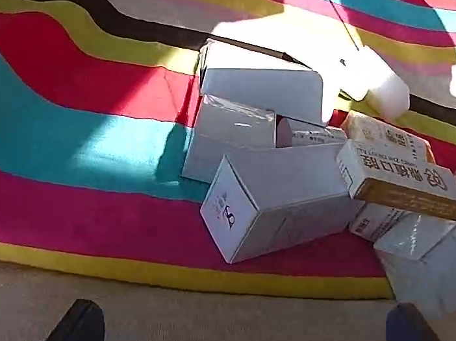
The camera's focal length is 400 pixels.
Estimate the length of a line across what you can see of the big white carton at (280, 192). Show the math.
Actual size ≈ 7.1 cm
Edge pixels: (202, 217), (338, 175)
Size in pixels = √((338 - 202)² + (217 - 175)²) = 142 px
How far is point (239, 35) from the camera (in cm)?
38.2
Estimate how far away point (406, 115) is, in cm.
38.8
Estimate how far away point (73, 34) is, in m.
0.256
